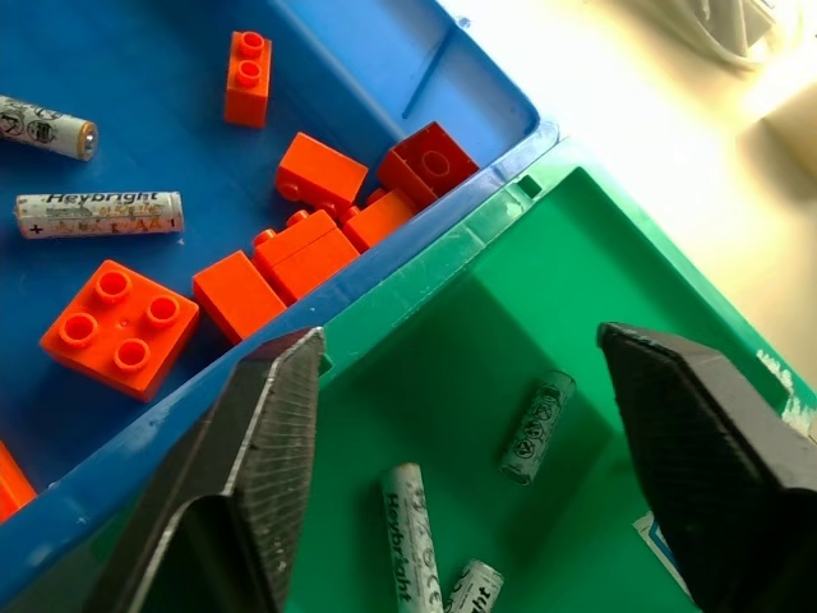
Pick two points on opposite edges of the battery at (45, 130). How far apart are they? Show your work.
Physical span: about 1.3 cm
Edges: (41, 146), (51, 111)
Span in pixels = sqrt((51 - 41)^2 + (146 - 111)^2) = 36 px
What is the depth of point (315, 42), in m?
0.221
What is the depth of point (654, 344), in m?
0.081
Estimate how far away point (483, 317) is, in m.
0.203
